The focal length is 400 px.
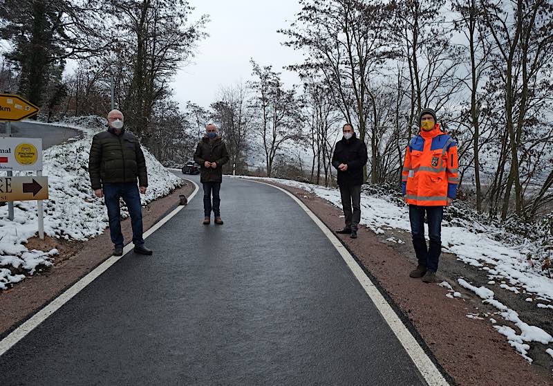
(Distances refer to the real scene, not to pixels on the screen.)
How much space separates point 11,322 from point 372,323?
323 centimetres

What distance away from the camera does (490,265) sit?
571 centimetres

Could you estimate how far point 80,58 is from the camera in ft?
79.3

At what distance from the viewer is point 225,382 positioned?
266cm

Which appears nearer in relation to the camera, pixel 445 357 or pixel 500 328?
pixel 445 357

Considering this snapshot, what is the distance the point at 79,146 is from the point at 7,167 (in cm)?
710

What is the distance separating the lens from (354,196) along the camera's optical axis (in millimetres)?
7438

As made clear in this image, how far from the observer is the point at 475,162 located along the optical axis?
55.3 feet

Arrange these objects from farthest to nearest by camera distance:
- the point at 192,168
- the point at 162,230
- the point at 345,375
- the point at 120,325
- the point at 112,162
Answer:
1. the point at 192,168
2. the point at 162,230
3. the point at 112,162
4. the point at 120,325
5. the point at 345,375

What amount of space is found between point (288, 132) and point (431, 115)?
3890cm

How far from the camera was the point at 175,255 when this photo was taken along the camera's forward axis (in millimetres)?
5855

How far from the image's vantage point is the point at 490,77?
16234 millimetres

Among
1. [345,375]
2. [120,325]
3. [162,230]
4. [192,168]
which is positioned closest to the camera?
[345,375]

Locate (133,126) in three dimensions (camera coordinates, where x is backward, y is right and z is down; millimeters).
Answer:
(-22406, -8050, -3705)

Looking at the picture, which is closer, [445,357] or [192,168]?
[445,357]

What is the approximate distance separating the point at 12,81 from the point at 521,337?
211 ft

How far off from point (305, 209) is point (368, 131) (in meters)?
17.2

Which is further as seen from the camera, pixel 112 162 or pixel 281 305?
pixel 112 162

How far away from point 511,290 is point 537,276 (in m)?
1.10

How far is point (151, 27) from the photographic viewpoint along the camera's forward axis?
22375 millimetres

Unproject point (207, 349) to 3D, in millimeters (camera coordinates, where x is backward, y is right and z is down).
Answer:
(-3105, -540, 1218)

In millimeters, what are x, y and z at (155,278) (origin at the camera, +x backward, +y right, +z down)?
(-4820, -1456, 1031)

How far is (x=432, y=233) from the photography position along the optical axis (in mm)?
4902
